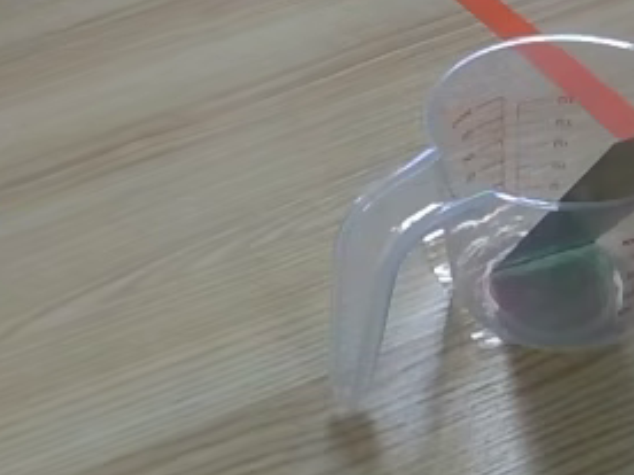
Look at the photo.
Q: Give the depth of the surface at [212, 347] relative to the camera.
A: ~14.2 inches.
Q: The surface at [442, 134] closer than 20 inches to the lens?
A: Yes.
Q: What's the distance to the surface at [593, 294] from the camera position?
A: ~12.7 inches.
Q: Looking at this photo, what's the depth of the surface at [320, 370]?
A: ~13.7 inches.
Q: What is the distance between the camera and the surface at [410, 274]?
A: ~14.7 inches.
